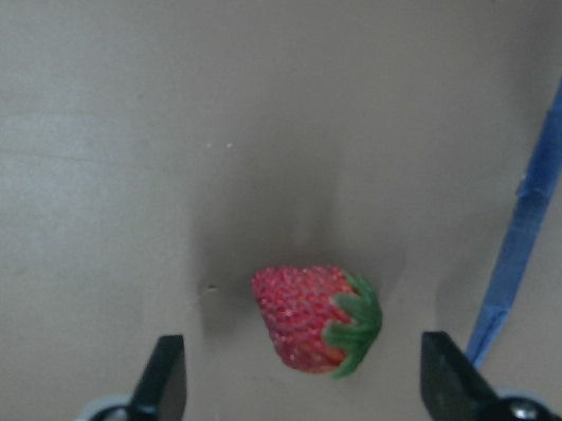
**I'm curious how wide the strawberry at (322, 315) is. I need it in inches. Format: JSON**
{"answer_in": 1.3}

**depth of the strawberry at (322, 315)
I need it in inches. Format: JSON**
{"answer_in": 5.2}

